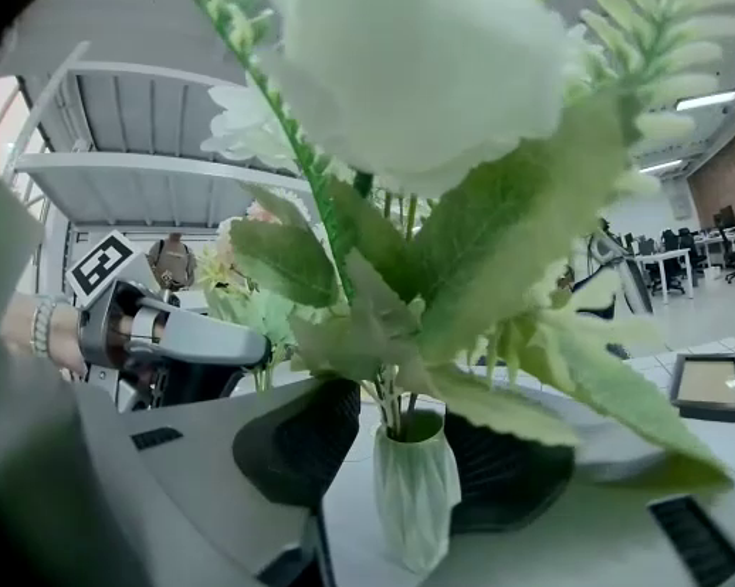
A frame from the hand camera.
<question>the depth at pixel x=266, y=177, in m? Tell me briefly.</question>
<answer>Pixel x=266, y=177 sits 0.722 m from the camera.</answer>
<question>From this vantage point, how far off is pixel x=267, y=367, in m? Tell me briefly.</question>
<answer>Looking through the camera, pixel x=267, y=367 is about 0.153 m away.</answer>
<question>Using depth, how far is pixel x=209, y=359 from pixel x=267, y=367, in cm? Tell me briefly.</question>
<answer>The distance from pixel x=209, y=359 to pixel x=267, y=367 is 4.1 cm.</answer>
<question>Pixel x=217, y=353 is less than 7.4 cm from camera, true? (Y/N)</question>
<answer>N</answer>
